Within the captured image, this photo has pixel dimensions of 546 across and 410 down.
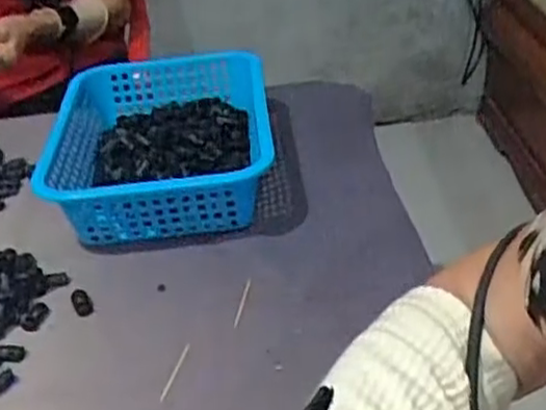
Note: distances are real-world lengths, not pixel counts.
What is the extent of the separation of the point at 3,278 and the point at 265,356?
25.7 cm

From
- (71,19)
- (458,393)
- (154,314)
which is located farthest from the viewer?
(71,19)

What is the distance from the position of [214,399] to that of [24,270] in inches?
9.48

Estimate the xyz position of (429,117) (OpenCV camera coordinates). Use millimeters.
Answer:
(407, -229, 1904)

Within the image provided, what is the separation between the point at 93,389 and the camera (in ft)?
1.812

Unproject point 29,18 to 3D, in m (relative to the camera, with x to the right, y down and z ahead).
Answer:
(-0.344, -0.264, 1.040)

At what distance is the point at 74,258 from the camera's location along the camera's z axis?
2.274ft

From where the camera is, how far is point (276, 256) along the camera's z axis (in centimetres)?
68.4

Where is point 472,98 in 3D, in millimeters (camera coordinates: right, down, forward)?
(543, -290, 1984)

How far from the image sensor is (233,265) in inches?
26.09

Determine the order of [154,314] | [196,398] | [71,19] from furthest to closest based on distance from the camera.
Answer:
[71,19] > [154,314] > [196,398]

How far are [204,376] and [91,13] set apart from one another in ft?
2.678

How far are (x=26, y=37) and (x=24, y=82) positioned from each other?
2.51 inches

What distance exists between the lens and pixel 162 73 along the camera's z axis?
2.931 ft

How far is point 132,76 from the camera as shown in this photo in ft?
2.915

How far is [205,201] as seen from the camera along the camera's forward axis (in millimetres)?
673

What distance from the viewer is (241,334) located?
57.1 centimetres

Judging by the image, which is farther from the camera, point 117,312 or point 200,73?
point 200,73

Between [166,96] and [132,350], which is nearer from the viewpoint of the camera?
[132,350]

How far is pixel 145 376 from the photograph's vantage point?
1.842 ft

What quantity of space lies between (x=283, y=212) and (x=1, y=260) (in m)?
0.266

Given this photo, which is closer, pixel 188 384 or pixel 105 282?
pixel 188 384

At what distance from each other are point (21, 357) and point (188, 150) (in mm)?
279
